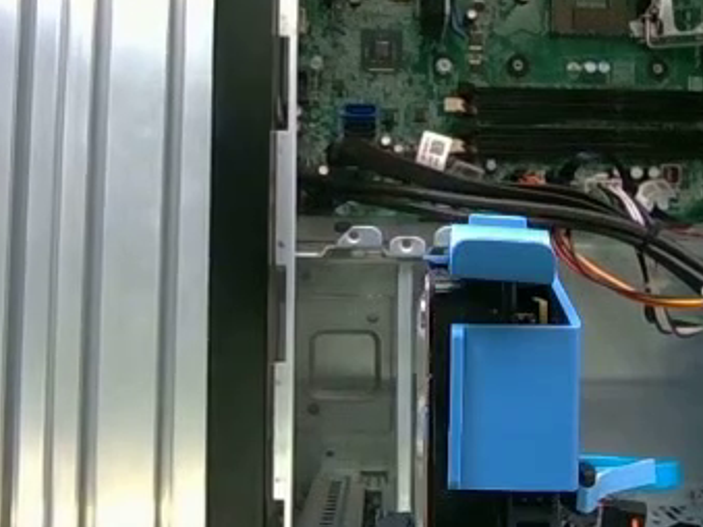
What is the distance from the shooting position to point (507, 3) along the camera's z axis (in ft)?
1.377

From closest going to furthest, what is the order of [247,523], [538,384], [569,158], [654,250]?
1. [538,384]
2. [247,523]
3. [654,250]
4. [569,158]

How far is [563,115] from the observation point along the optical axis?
414 millimetres

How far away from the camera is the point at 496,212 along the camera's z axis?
1.164 feet

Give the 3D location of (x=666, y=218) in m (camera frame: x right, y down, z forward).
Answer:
(0.164, -0.023, 0.412)

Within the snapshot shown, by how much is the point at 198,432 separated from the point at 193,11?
222 millimetres

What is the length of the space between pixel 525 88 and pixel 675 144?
8.4cm

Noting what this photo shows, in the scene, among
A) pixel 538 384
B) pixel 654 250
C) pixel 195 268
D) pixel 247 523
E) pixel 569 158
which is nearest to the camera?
pixel 538 384

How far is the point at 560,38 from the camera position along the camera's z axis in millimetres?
419

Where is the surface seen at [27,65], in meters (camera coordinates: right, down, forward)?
(-0.171, -0.106, 0.447)

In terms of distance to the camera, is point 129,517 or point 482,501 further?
point 129,517

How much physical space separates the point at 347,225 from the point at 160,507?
176mm

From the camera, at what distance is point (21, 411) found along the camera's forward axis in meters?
0.448

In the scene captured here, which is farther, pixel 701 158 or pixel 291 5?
pixel 701 158

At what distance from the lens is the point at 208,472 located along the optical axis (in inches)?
10.60

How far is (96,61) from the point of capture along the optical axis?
17.51 inches

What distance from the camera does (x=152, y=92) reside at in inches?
17.42

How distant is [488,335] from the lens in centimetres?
12.1

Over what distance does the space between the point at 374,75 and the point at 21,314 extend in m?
0.222

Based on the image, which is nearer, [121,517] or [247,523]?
[247,523]

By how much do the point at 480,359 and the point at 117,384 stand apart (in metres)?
0.356

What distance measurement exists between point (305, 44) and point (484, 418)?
1.099ft

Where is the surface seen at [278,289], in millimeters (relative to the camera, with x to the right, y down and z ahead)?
(-23, 8, 276)
